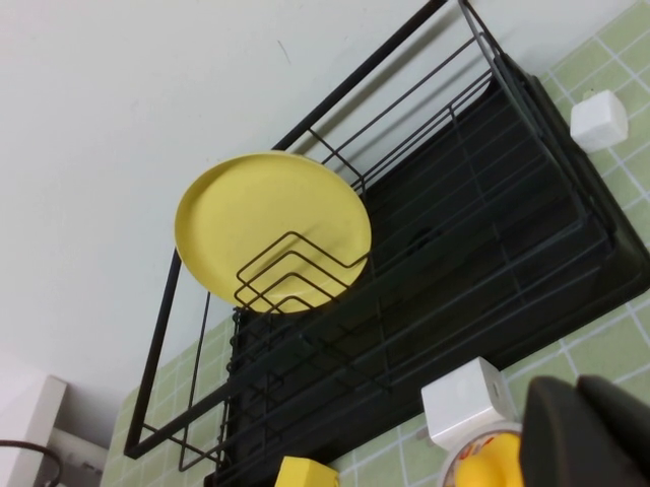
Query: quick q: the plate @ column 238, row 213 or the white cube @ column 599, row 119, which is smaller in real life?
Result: the white cube
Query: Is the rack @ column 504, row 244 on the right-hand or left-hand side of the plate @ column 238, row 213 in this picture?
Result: right
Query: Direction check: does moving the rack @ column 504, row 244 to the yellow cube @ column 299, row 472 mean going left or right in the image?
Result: left
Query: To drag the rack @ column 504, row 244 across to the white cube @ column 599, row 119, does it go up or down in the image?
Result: up
